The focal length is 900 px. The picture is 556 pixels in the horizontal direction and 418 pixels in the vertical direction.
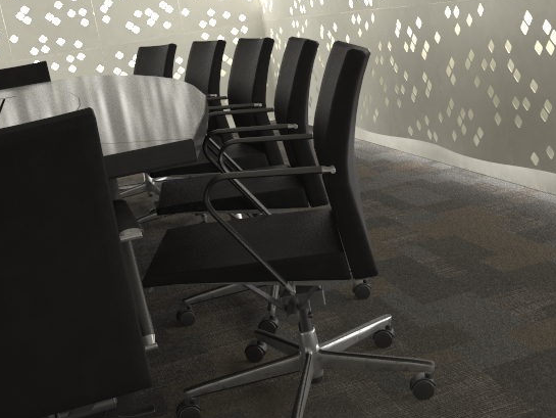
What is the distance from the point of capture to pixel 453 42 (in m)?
3.80

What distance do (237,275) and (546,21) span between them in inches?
75.4

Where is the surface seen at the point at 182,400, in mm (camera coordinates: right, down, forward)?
(-224, 448, 2143)

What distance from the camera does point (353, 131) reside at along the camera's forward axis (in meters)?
1.82

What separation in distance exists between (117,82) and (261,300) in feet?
4.39

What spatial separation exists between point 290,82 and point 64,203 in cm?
140

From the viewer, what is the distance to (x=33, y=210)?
1.33 m

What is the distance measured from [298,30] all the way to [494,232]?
327 centimetres

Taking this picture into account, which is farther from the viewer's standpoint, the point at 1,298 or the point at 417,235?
the point at 417,235

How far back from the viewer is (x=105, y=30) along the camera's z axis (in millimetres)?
6485

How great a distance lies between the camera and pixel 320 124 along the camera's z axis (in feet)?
6.74

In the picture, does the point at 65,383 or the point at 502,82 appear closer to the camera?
the point at 65,383

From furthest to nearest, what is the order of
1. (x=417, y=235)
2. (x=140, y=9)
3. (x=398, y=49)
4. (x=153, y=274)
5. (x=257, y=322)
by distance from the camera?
(x=140, y=9), (x=398, y=49), (x=417, y=235), (x=257, y=322), (x=153, y=274)

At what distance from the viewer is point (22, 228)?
1.34 m

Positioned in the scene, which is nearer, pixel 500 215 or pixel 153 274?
pixel 153 274

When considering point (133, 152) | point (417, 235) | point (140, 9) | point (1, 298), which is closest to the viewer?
point (1, 298)

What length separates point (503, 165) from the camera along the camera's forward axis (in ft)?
12.2

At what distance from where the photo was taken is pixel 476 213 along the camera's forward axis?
3.31m

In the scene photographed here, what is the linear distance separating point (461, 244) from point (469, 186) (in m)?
0.84

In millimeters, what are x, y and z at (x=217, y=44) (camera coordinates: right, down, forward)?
(-242, -668, 3714)

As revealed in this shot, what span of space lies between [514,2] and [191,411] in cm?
198

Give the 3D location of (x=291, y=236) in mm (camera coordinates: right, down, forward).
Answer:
(29, 58, 1909)

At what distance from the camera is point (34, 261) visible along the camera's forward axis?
1362 millimetres
